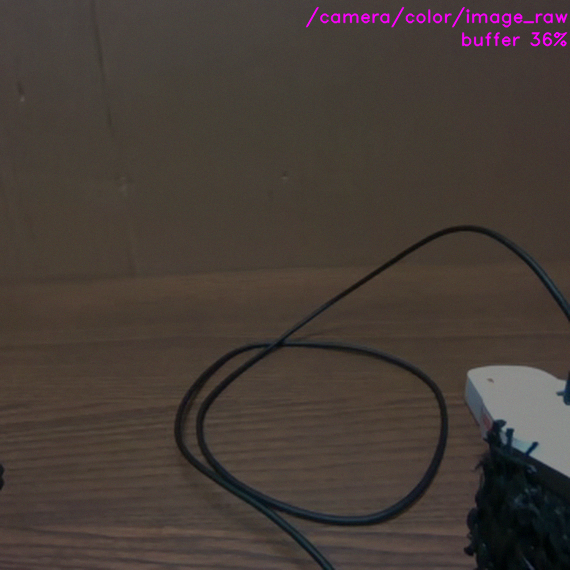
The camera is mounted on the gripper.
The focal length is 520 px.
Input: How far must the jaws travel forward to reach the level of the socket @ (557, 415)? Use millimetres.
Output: 160 millimeters.
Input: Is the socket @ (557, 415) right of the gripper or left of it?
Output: Right.
